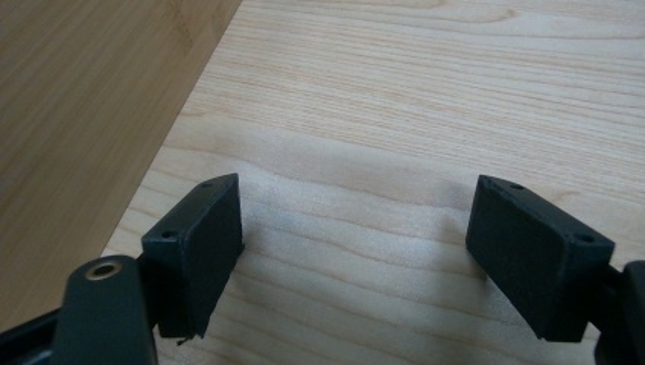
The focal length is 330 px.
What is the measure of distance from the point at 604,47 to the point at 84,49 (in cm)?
19.6

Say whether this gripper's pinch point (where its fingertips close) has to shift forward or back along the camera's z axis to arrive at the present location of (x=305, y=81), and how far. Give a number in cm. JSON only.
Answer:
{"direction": "forward", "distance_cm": 2.4}

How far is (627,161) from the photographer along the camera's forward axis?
0.117m

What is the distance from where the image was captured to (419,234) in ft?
0.344

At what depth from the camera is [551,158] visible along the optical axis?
11.8 centimetres

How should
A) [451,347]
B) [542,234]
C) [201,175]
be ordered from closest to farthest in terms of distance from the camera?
[542,234]
[451,347]
[201,175]

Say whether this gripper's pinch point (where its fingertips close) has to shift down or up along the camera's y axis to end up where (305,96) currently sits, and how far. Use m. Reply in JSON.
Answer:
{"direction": "up", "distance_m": 0.041}

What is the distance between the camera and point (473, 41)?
148 millimetres

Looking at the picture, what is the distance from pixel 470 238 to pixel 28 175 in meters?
0.117

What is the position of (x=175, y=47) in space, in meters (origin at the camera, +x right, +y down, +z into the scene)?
(-0.053, -0.049, 0.119)

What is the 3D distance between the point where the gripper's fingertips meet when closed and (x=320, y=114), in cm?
3.7

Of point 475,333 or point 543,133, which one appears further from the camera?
point 543,133

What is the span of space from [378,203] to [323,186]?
0.019 metres

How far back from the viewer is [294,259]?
101 mm

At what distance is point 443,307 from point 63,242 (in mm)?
106

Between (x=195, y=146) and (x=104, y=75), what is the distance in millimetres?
37

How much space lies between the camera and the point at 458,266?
10.0cm

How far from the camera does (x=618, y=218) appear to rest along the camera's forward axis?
0.107 metres

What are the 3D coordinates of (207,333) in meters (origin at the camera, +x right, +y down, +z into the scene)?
(-0.032, 0.042, 0.092)

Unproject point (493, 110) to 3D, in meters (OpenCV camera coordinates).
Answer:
(0.067, -0.028, 0.129)

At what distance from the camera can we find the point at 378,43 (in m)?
0.148

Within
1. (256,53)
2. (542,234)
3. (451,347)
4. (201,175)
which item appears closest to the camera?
(542,234)

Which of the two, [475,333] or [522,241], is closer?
[522,241]

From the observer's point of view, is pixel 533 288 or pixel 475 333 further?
pixel 475 333

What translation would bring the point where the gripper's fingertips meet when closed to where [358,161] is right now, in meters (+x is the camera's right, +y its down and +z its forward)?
(0.004, -0.014, 0.005)

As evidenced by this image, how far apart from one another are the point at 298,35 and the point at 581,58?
0.124 m

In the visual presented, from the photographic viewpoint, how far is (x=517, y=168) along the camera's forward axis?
0.381ft
